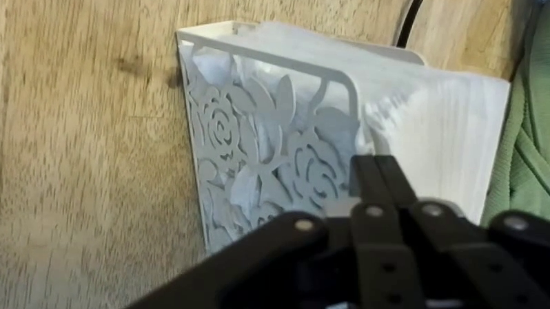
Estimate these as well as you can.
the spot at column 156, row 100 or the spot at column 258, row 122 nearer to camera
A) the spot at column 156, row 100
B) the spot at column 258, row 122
B
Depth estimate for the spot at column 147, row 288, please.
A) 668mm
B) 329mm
B
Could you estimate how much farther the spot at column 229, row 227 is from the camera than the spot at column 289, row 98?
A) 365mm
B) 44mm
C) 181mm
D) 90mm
D
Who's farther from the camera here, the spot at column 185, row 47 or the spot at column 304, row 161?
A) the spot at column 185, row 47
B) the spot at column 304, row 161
A
